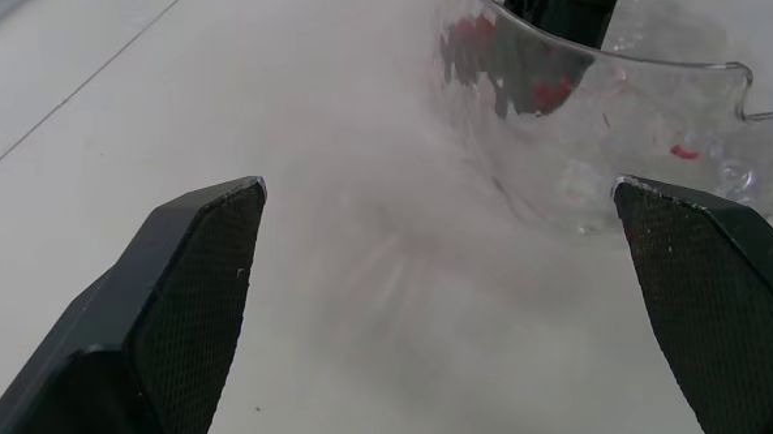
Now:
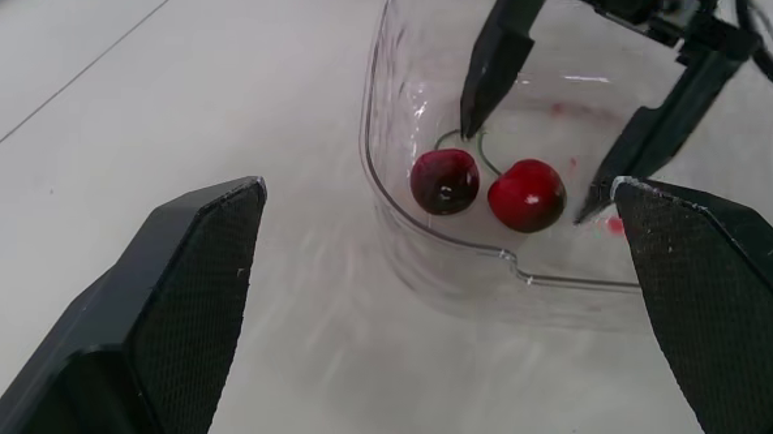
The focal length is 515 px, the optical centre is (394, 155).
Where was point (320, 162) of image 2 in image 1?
[340, 129]
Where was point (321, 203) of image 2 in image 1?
[341, 167]
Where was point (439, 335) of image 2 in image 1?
[446, 287]
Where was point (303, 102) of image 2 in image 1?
[326, 74]
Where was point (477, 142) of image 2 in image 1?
moved
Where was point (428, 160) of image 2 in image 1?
moved
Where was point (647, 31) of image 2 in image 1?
moved
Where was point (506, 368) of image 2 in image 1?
[506, 317]
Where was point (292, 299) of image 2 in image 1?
[313, 252]
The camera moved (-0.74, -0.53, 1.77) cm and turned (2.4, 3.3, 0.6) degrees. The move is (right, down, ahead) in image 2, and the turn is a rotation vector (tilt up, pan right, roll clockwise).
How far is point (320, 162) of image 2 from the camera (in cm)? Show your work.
Same point in image 1: (340, 129)
Lens distortion: small
Corrected for the turn = (340, 129) rotated by (-2.4, -3.3, -0.6) degrees = (310, 151)
Parallax in y = 151 - 162 = -11 px
Pixels from centre = 151 - 155 = -4 px
Depth = (focal length * move down - pixels from centre * move ahead) / parallax = (515 * (-0.53) - (-4) * 1.77) / (-11) = (-272.95 - (-7.08)) / (-11) = -265.87 / (-11) = 24.2 cm
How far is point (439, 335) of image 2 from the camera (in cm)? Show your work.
Same point in image 1: (446, 287)
Lens distortion: small
Corrected for the turn = (446, 287) rotated by (-2.4, -3.3, -0.6) degrees = (418, 309)
Parallax in y = 309 - 335 = -26 px
Pixels from centre = 309 - 155 = 154 px
Depth = (focal length * move down - pixels from centre * move ahead) / parallax = (515 * (-0.53) - 154 * 1.77) / (-26) = (-272.95 - 272.58) / (-26) = -545.53 / (-26) = 21.0 cm
